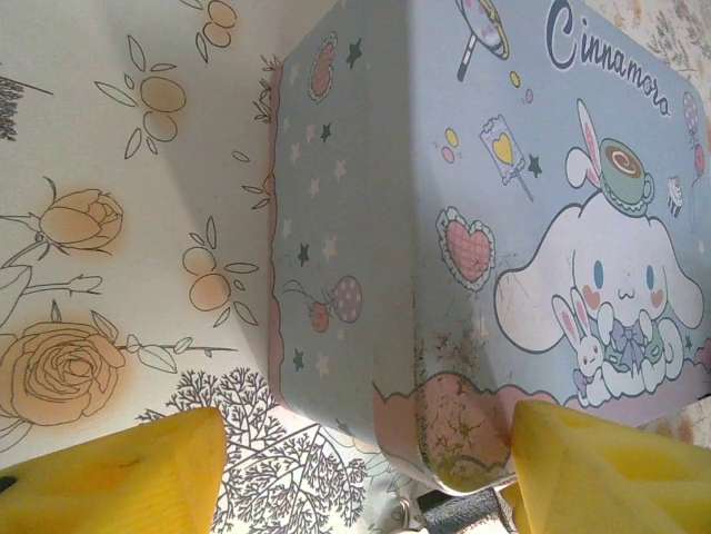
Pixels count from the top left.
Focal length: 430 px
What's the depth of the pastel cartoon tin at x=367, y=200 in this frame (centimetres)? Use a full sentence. The range from the camera to the pastel cartoon tin at x=367, y=200 is 9.7 cm.
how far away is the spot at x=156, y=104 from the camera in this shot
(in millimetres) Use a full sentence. Looking through the camera, the spot at x=156, y=104 is about 129 mm away.
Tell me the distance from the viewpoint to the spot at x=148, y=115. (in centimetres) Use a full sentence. Along the camera's viewing axis, the spot at x=148, y=115 is 12.8 cm out.
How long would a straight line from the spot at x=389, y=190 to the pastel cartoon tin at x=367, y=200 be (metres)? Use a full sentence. The distance of the spot at x=389, y=190 from the pastel cartoon tin at x=367, y=200 is about 0.008 m.
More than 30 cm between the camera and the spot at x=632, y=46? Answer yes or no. No.
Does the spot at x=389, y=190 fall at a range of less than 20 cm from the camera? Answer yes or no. Yes.
